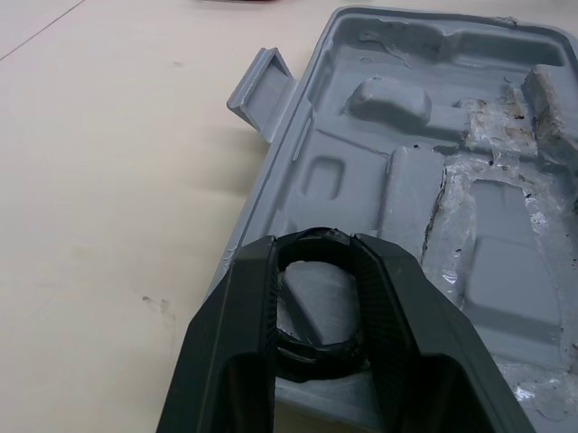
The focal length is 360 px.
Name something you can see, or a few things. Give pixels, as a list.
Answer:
- black ring (314, 297)

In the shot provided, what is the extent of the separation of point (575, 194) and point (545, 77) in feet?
0.213

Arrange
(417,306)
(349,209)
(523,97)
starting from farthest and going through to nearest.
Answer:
(523,97) → (349,209) → (417,306)

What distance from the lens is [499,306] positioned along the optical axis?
100mm

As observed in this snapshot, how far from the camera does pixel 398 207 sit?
0.381 ft

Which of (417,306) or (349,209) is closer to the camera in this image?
(417,306)

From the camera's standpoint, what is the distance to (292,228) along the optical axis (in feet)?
0.375

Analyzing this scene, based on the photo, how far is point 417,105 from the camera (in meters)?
0.144

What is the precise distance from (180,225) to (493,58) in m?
0.173

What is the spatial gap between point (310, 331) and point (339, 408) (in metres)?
0.021

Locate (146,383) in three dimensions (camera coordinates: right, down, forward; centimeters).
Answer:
(-4.0, 4.7, 10.1)

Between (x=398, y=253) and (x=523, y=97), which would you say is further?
(x=523, y=97)

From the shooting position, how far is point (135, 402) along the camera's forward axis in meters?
0.099

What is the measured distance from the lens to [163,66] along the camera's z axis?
204 mm

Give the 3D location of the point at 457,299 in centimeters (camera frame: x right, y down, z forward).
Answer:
(4.9, 2.3, 10.2)

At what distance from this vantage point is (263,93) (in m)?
0.129

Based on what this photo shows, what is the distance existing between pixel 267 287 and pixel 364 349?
0.104 feet

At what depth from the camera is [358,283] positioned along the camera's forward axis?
97mm
